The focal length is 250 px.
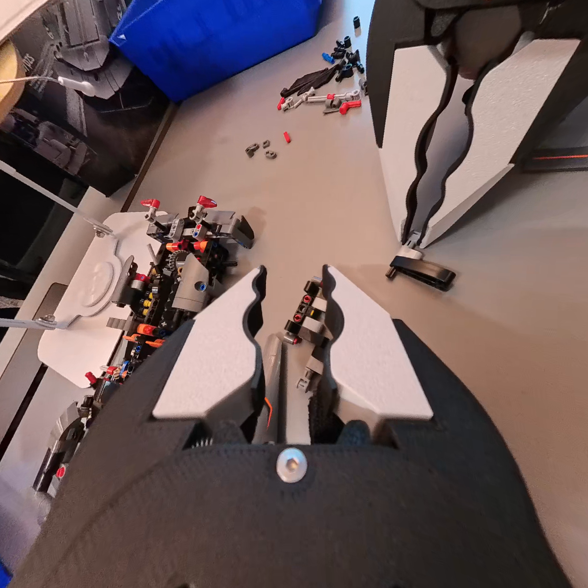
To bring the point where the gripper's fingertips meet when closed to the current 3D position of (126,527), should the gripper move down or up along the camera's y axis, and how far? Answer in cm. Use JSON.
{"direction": "down", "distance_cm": 5.5}

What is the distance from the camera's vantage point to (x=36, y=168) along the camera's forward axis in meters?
0.894

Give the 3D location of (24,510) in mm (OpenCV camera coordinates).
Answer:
(-269, 216, 246)

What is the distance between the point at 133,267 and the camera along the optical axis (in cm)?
23.7

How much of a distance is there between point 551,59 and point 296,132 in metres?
0.224

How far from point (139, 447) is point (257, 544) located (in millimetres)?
33

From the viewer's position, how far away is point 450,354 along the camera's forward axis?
0.145m

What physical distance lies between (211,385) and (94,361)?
293mm

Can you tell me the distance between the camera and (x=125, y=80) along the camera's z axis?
37.9 centimetres

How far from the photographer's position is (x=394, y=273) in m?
0.171

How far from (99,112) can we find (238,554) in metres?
0.508

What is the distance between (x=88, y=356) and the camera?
0.934ft

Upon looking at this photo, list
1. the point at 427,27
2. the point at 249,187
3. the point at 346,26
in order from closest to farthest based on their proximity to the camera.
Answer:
the point at 427,27
the point at 249,187
the point at 346,26

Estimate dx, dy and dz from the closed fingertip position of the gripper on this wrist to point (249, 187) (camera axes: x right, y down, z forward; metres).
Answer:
(-0.050, -0.103, 0.122)

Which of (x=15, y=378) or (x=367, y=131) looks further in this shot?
(x=15, y=378)

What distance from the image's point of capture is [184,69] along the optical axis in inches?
14.81

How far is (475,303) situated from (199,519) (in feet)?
0.551

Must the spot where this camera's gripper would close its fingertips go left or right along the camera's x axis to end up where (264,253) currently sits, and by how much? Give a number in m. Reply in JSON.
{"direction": "left", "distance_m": 0.028}

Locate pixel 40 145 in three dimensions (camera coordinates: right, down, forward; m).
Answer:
(-0.340, -0.200, 0.330)

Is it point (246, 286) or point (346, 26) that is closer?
point (246, 286)

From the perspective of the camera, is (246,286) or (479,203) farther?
(479,203)

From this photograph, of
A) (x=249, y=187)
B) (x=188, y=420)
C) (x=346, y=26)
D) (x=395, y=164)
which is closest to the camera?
(x=188, y=420)

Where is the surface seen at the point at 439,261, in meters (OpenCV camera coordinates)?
(0.097, -0.022, 0.166)

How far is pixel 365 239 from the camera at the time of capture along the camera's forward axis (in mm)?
193

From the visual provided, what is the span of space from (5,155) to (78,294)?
0.972 metres

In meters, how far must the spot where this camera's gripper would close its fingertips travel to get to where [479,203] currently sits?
0.135

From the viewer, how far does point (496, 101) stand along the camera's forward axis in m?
0.105
